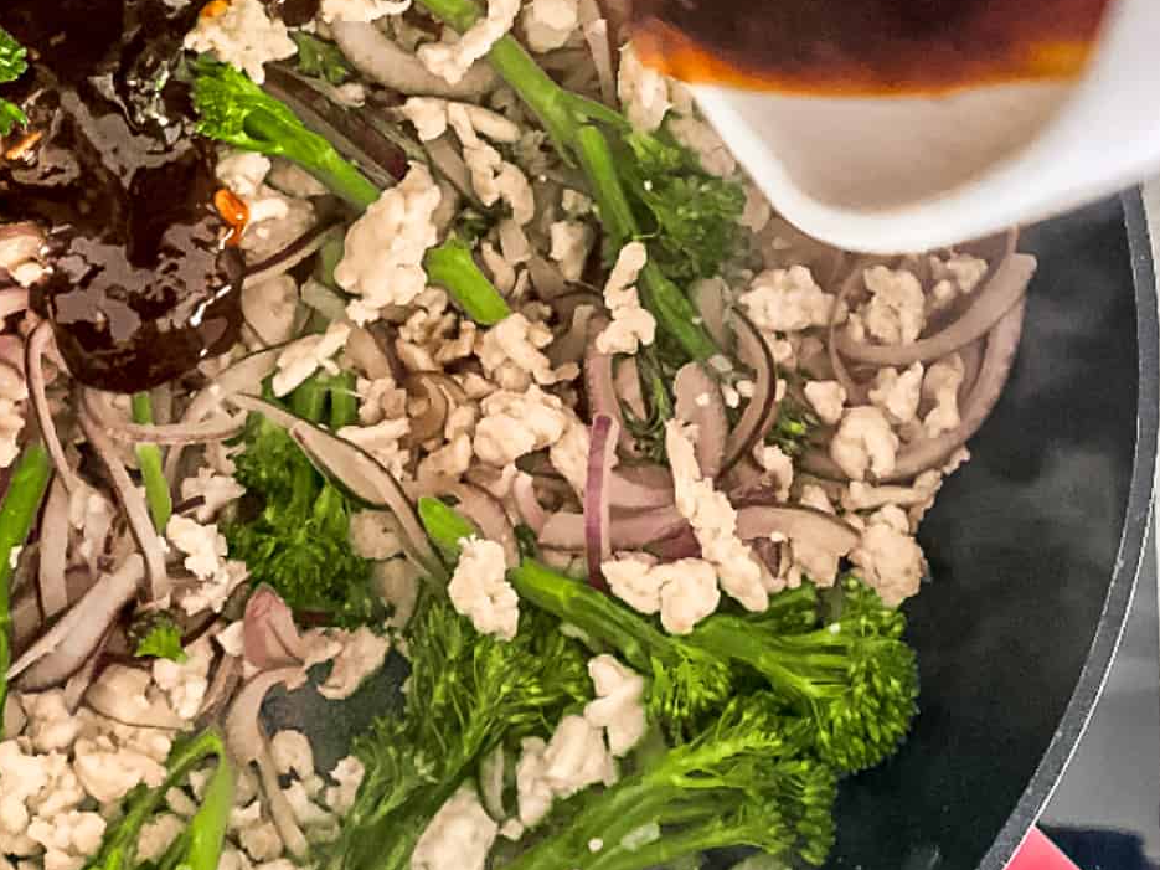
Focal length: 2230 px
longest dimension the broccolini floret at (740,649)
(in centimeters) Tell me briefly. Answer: Measured end to end, the broccolini floret at (740,649) is approximately 9.3 centimeters.
